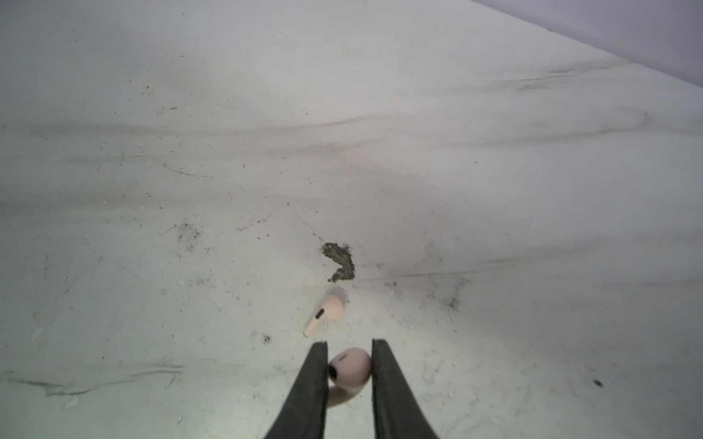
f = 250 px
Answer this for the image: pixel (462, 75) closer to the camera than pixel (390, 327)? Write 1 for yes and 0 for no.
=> 0
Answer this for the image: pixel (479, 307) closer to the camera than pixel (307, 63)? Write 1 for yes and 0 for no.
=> 1
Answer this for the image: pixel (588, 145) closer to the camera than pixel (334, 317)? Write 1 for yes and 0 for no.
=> 0
